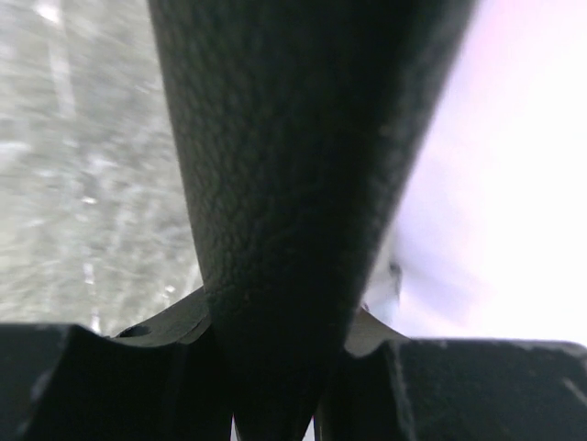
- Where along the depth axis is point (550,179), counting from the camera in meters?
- Looks like 0.602 metres.
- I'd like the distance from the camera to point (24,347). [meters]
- Roughly 0.033 metres.
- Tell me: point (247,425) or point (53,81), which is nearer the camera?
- Point (247,425) is the nearer one.
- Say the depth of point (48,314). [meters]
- I'd say 0.349 metres.
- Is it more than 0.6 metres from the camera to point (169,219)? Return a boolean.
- False
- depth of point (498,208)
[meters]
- I'd estimate 0.669 metres.
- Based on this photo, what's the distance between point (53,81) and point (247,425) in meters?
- 0.338 metres
